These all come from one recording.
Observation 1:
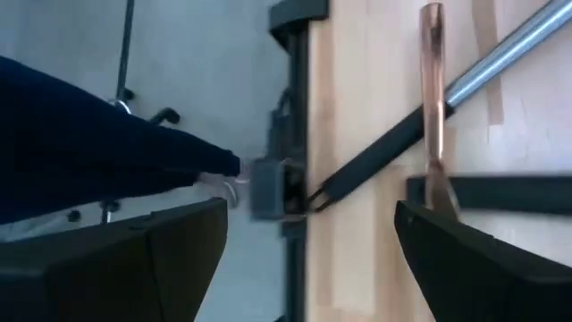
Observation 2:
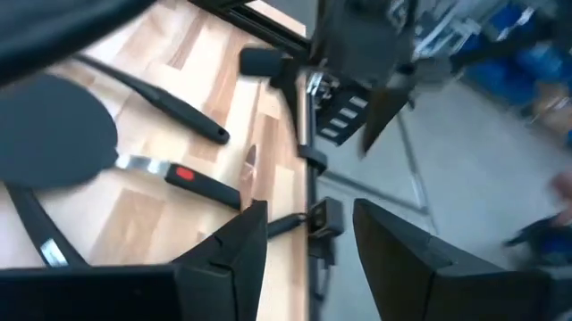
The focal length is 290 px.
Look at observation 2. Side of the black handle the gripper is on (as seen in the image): right
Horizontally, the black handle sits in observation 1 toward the right.
